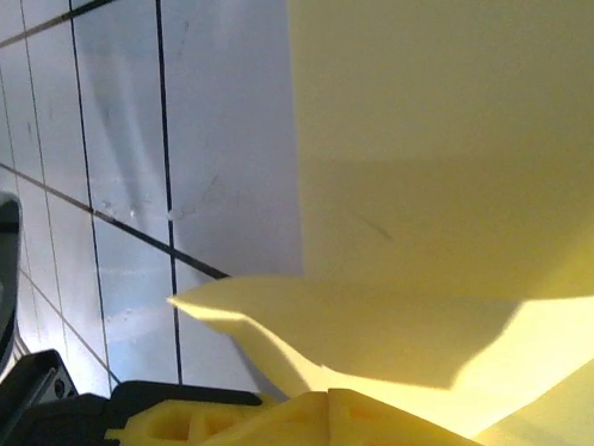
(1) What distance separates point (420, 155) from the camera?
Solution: Maybe 9.4 centimeters.
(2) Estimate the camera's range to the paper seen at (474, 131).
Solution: Close to 8.5 centimeters.
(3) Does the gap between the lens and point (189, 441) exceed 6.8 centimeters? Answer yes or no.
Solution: yes
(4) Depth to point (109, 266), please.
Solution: Depth: 25.8 centimeters.
